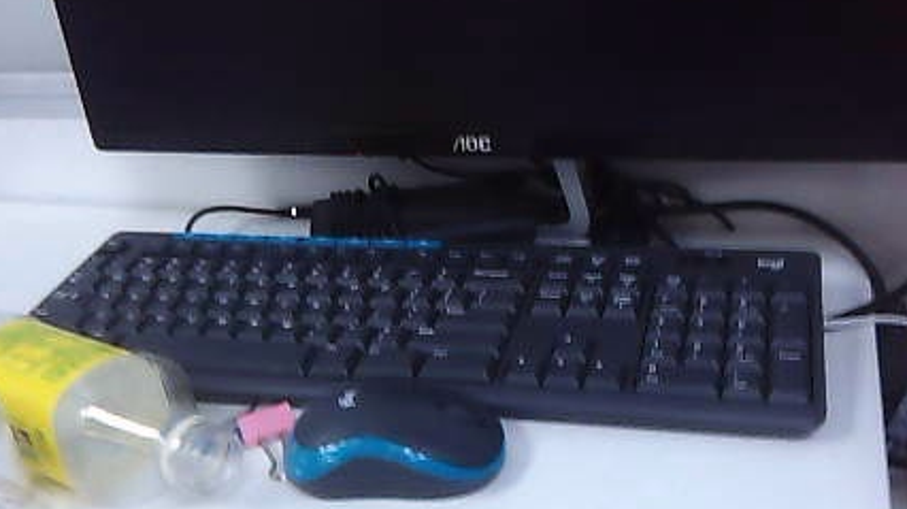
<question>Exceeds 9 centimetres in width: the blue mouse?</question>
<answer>no</answer>
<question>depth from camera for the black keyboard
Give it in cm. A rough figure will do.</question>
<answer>47 centimetres</answer>
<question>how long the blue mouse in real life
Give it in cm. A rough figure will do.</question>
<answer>9 centimetres</answer>
